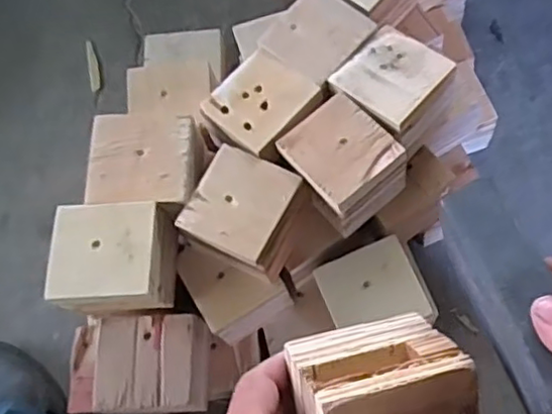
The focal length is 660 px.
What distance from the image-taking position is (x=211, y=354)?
0.73m

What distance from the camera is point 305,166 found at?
0.62 m

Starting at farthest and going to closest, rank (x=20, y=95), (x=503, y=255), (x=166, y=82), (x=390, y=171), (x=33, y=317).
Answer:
1. (x=20, y=95)
2. (x=33, y=317)
3. (x=166, y=82)
4. (x=390, y=171)
5. (x=503, y=255)

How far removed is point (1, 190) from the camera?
95.3cm

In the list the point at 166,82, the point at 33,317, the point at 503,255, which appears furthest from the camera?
the point at 33,317

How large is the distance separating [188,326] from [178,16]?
0.55 meters

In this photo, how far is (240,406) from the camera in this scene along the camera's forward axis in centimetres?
37.6

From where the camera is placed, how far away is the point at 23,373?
2.618ft

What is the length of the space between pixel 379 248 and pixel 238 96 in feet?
0.68

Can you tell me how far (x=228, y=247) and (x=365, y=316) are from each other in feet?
0.51

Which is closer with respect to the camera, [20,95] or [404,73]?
[404,73]

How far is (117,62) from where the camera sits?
1.01 meters

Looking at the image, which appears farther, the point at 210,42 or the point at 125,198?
the point at 210,42

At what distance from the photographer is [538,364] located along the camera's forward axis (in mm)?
317

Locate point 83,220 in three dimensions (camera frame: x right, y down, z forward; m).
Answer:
(-0.176, 0.013, 0.637)

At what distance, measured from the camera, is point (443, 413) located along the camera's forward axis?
0.35 metres

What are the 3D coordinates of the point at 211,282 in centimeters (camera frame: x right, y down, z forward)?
(-6.4, 7.6, 67.4)

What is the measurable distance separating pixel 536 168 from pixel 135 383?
1.785 ft

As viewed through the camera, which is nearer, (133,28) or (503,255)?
(503,255)

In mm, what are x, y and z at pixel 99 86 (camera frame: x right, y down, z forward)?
(-251, -173, 995)

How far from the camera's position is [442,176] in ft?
2.20

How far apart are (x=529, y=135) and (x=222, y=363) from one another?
1.591 ft

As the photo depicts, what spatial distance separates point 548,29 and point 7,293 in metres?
0.82
